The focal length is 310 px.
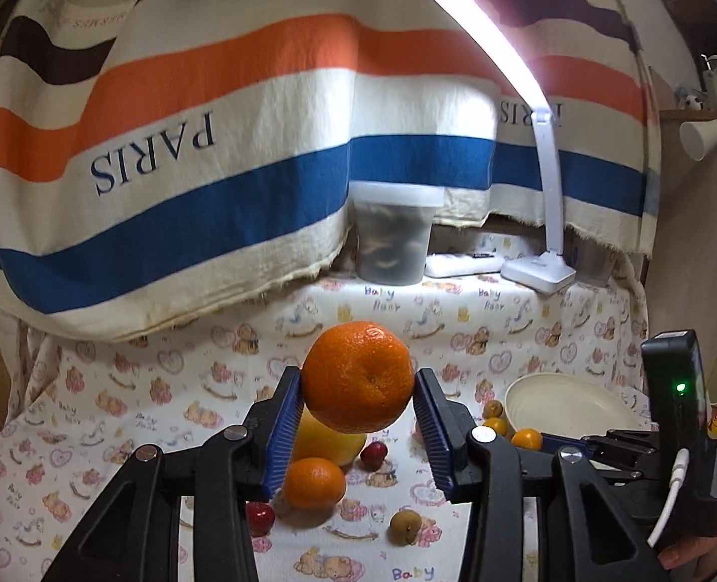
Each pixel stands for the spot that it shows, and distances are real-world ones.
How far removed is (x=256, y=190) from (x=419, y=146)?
0.209 m

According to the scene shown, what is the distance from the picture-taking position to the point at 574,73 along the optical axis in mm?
256

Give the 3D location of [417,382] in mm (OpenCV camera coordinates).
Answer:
(22, 34, 111)

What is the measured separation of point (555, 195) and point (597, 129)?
0.118 meters

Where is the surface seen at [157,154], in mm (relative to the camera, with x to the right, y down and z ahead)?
(-176, -121, 210)

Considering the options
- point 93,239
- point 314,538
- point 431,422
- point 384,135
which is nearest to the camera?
point 431,422

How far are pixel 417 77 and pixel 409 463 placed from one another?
1.399 ft

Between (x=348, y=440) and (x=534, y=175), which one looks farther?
(x=534, y=175)

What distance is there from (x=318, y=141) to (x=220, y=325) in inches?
8.16

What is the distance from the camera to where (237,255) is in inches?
9.88

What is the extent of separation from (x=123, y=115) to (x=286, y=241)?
196mm

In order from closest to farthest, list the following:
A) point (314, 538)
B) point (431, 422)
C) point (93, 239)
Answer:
1. point (431, 422)
2. point (314, 538)
3. point (93, 239)

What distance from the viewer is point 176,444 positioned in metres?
0.250

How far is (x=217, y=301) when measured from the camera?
253mm

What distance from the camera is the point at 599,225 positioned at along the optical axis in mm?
322

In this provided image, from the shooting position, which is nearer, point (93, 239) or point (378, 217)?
point (93, 239)

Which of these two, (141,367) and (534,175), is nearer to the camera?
(141,367)

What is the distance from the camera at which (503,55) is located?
0.204 m

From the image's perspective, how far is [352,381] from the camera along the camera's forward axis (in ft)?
0.335

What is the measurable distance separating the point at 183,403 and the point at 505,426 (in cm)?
36.0

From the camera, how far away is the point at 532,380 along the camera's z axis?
0.364m

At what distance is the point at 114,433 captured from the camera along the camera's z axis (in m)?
0.244

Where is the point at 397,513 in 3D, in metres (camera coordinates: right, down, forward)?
(0.031, 0.170, 0.191)
